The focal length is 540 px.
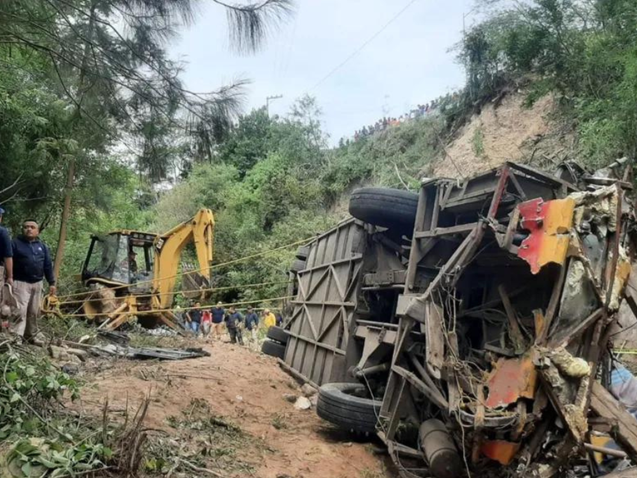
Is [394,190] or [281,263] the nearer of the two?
[394,190]

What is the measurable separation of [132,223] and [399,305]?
20.6 meters

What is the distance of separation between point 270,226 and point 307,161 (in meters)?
3.69

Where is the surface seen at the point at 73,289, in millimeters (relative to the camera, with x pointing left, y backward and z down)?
(6283, -13862, 1287)

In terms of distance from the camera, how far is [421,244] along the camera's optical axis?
547cm

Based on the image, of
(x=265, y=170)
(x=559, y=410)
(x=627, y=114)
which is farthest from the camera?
(x=265, y=170)

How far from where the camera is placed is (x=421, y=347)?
5.16 metres

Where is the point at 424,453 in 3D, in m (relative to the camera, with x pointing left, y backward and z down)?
(-0.90, -4.55, 1.83)

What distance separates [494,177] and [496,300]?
1.16 meters

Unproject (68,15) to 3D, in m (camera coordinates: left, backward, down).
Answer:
(1.88, -4.06, -1.68)

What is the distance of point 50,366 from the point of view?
4.08 meters

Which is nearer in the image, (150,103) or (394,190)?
(150,103)

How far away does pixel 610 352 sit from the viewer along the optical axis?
4387 millimetres

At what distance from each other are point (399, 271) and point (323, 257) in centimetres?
282

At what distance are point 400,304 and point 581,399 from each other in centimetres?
180

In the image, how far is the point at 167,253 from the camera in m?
12.8

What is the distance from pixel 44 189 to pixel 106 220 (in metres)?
6.06

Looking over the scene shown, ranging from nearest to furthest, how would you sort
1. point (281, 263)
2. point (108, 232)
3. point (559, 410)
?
point (559, 410), point (108, 232), point (281, 263)

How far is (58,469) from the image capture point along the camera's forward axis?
300cm

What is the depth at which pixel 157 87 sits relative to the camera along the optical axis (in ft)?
15.2

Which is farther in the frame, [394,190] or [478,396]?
[394,190]

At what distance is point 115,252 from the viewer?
13.8m

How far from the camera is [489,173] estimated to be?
4707 mm
